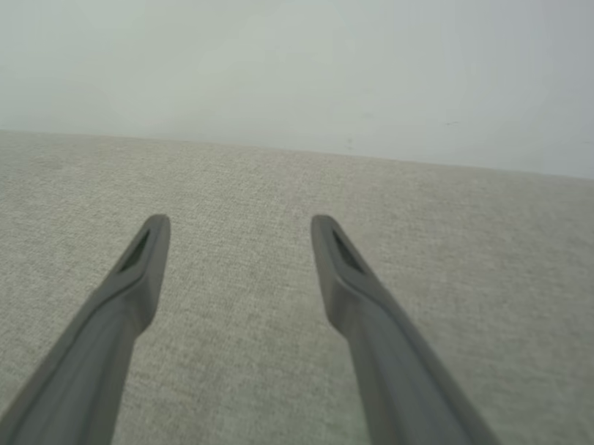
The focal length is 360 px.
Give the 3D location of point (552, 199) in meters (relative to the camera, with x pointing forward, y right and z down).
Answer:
(0.239, 0.155, -0.015)

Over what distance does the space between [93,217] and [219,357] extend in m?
0.13

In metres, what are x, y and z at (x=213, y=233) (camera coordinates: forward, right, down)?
(0.194, -0.046, 0.006)

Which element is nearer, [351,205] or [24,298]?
[24,298]

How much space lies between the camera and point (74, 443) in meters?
0.05

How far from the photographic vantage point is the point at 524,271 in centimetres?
17.9

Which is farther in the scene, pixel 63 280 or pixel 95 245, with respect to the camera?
pixel 95 245

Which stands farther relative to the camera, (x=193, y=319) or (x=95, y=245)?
(x=95, y=245)

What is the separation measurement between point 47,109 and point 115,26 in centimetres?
22.0

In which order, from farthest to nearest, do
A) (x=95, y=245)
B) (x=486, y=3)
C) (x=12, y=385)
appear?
(x=486, y=3) > (x=95, y=245) > (x=12, y=385)

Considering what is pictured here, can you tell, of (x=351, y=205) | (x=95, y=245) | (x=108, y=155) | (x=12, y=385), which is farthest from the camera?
(x=108, y=155)

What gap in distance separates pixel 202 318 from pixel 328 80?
0.36 m

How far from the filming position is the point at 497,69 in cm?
38.7

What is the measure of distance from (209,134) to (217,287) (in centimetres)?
38.4

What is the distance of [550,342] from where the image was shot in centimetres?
14.6

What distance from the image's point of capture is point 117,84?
1.590 feet

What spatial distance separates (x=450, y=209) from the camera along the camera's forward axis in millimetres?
222

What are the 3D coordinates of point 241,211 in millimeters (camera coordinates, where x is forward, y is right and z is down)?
(213, -33, -7)

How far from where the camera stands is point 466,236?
7.84 inches

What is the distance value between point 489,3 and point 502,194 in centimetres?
23.0

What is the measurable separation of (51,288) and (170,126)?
15.67 inches

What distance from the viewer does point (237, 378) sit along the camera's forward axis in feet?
0.41

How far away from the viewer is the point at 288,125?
46.8 centimetres
